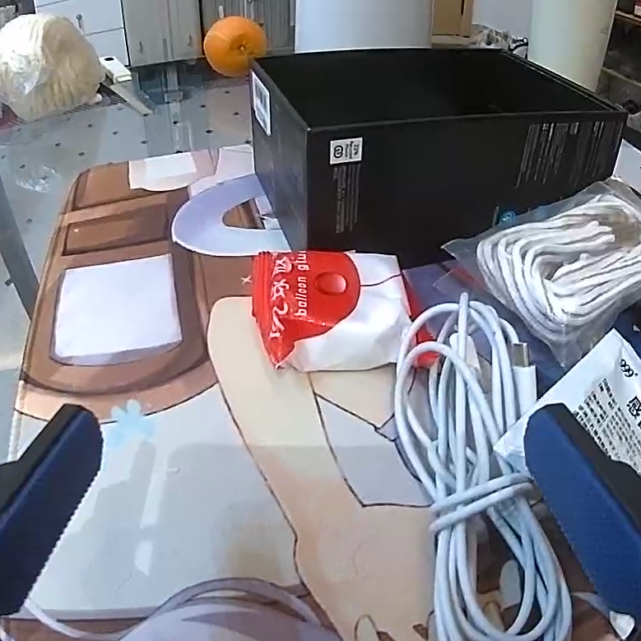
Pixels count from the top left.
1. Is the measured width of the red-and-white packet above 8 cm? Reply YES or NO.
NO
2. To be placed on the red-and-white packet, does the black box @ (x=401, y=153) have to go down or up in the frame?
down
